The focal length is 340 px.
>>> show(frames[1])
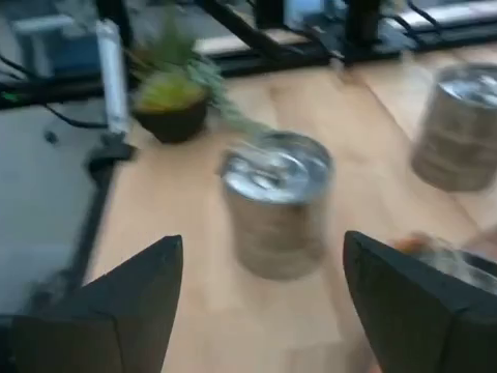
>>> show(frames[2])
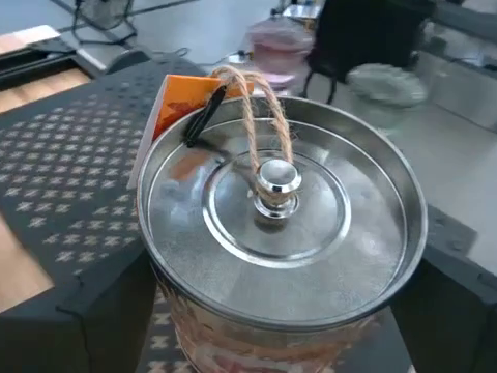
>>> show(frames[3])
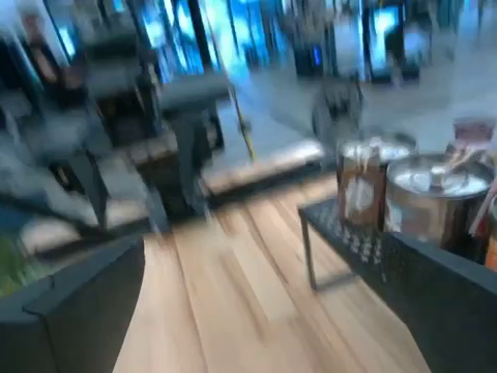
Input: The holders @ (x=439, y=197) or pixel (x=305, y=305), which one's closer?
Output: The holders @ (x=439, y=197)
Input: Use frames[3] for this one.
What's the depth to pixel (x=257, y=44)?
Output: About 463.3 cm
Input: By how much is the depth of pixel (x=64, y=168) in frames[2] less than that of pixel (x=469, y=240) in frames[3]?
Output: 3.5 cm
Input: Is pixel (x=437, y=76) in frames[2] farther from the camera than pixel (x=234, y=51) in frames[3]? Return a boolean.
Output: False
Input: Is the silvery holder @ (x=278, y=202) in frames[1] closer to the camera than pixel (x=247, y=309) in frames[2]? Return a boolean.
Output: False
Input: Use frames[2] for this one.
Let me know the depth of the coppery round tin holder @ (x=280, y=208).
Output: About 8.3 cm
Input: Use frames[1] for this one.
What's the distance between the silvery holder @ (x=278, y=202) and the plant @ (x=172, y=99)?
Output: About 21.1 cm
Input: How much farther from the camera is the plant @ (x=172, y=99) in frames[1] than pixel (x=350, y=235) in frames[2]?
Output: 27.9 cm
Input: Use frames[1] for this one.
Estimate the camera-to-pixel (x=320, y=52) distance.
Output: About 52.8 cm
